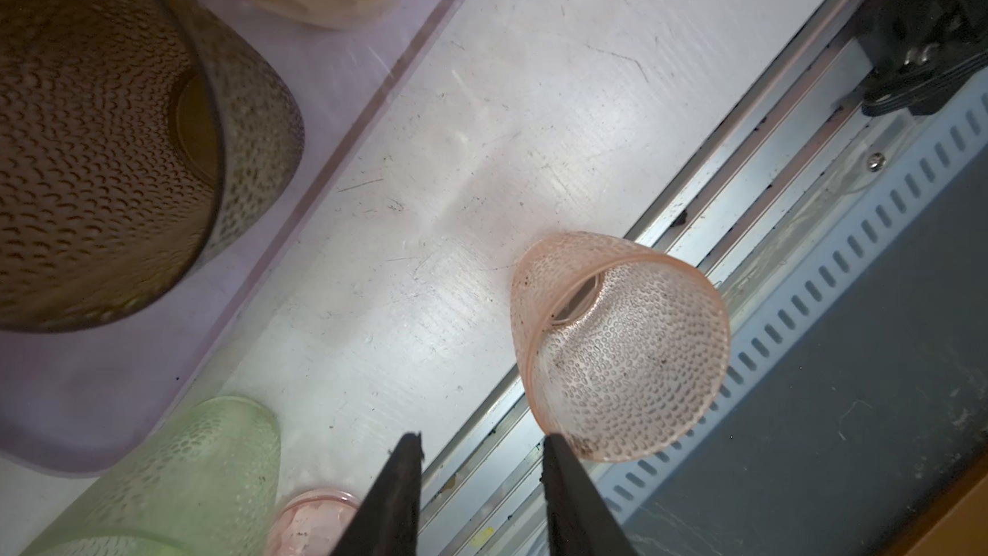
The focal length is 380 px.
Where should a robot be, right or left of the green tumbler seen at (168,524), to push it away from the side edge of the picture it's nearest?
=> left
With a left-right mirroring error, which side of the gripper would the green tumbler seen at (168,524) show up on in the camera image, left or right?
=> right
Want the pale lilac tray seen at (58,400) farther from the image centre? Push it from which side, left or right?
=> right
